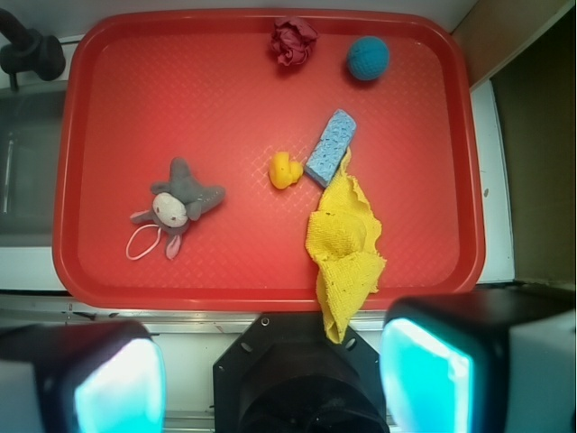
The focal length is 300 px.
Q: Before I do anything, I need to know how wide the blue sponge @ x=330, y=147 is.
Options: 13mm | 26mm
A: 26mm
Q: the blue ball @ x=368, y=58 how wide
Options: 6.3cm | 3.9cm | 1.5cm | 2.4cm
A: 3.9cm
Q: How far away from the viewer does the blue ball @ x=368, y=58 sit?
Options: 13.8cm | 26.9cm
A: 26.9cm
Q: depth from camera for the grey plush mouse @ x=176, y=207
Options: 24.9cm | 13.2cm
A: 24.9cm
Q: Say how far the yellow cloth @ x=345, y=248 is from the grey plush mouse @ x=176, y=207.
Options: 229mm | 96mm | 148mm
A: 148mm
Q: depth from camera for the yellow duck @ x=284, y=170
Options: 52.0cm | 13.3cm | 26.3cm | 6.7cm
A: 26.3cm
